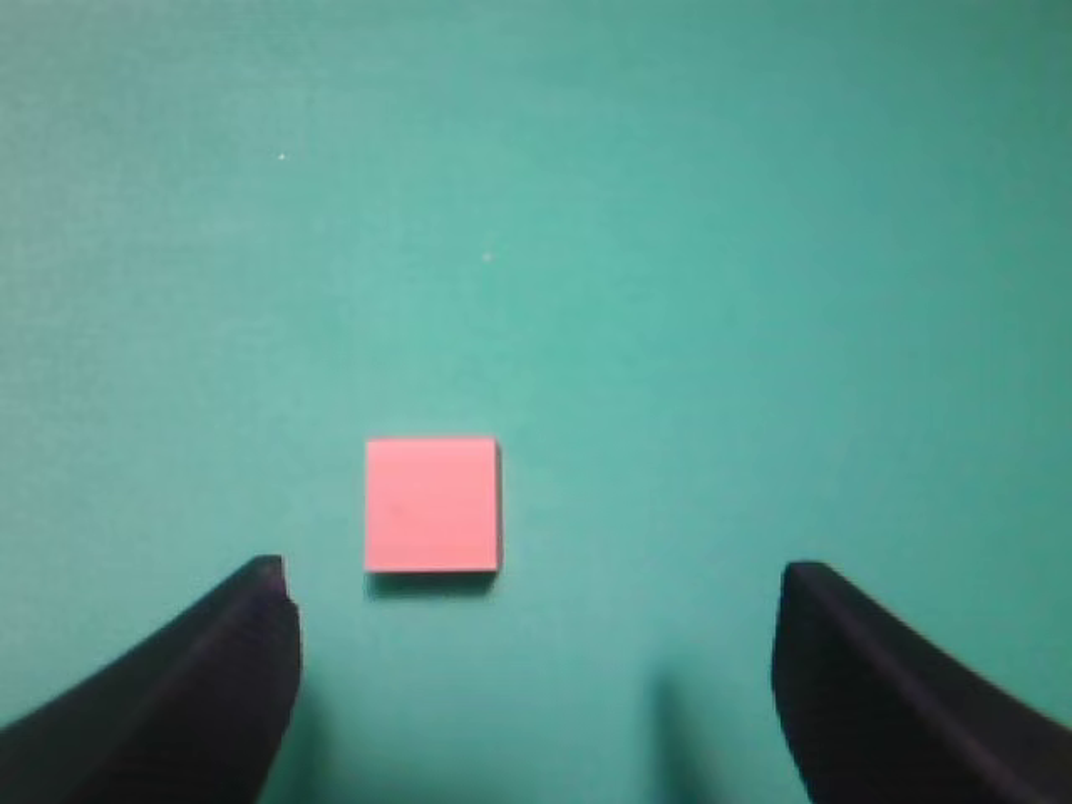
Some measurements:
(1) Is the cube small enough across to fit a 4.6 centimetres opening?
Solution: yes
